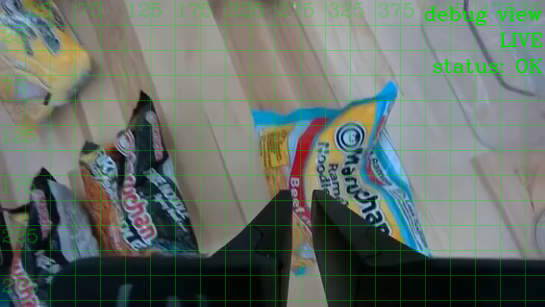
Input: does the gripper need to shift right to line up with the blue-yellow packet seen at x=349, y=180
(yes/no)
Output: yes
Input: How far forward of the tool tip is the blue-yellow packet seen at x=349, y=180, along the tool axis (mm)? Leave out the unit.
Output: 82
